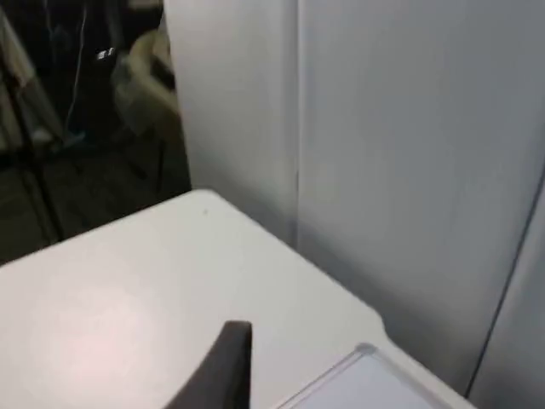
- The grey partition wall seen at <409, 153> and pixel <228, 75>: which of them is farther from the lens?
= pixel <228, 75>
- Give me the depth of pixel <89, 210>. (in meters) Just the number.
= 2.471
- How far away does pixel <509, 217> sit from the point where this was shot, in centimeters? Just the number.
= 60.1
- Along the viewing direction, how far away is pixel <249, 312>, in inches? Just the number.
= 31.5
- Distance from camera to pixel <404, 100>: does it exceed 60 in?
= nope
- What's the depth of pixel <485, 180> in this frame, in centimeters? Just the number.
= 60.9
